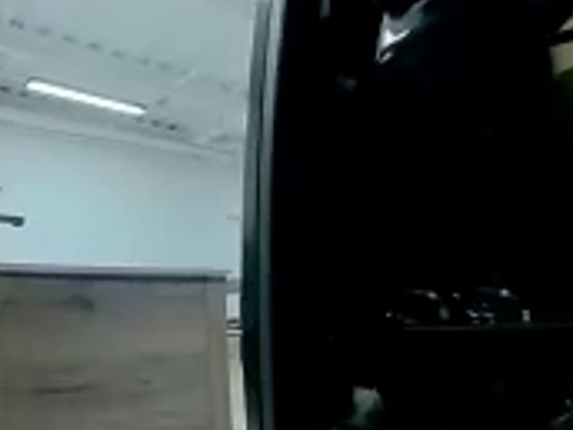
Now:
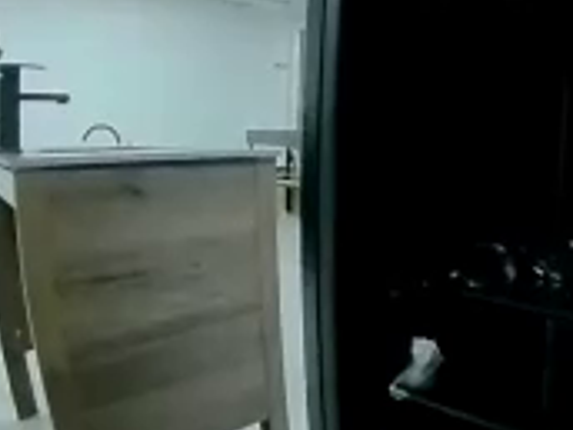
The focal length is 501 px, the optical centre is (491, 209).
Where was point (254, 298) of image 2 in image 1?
[205, 422]
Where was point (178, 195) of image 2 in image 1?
[128, 308]
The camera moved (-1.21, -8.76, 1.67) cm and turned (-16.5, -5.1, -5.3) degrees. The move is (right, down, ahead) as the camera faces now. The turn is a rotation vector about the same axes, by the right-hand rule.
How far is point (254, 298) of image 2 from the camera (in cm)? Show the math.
Same point in image 1: (205, 422)
Lens distortion: too large to triangulate
Depth ~ 97.7 cm
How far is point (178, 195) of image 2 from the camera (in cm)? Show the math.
Same point in image 1: (128, 308)
Lens distortion: too large to triangulate
Depth ~ 81.1 cm
